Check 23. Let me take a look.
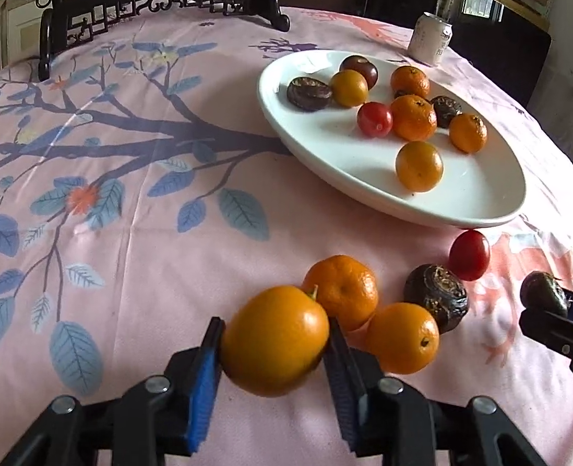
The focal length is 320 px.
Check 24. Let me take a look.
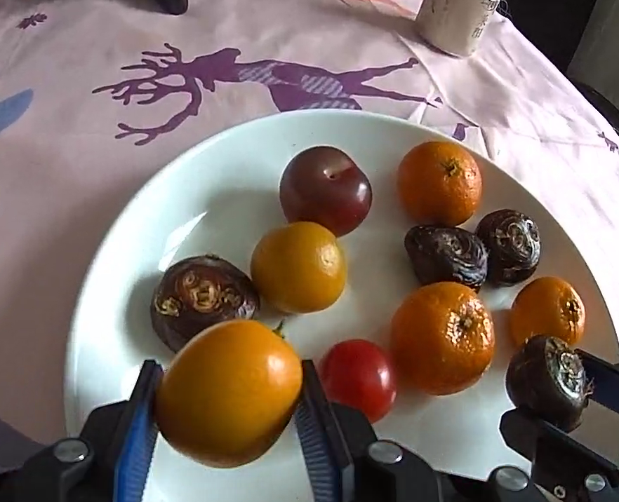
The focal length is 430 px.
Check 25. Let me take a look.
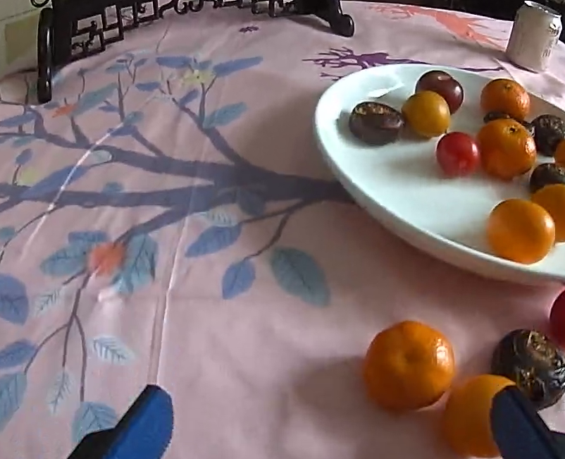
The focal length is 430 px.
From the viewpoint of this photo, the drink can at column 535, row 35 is 17.7 inches away.
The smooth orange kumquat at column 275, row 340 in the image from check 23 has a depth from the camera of 3.7 inches.
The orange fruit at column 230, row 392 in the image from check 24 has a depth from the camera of 3.7 inches.
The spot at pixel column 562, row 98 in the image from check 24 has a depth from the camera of 14.5 inches.
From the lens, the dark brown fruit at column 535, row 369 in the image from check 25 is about 6.3 inches away.
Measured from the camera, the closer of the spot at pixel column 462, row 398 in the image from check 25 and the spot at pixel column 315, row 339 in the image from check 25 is the spot at pixel column 462, row 398 in the image from check 25.
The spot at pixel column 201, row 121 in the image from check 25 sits 13.6 inches from the camera.
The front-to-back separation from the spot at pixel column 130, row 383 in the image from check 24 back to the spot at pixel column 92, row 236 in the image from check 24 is 1.5 inches.
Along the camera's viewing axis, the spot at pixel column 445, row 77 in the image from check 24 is 13.0 inches out.
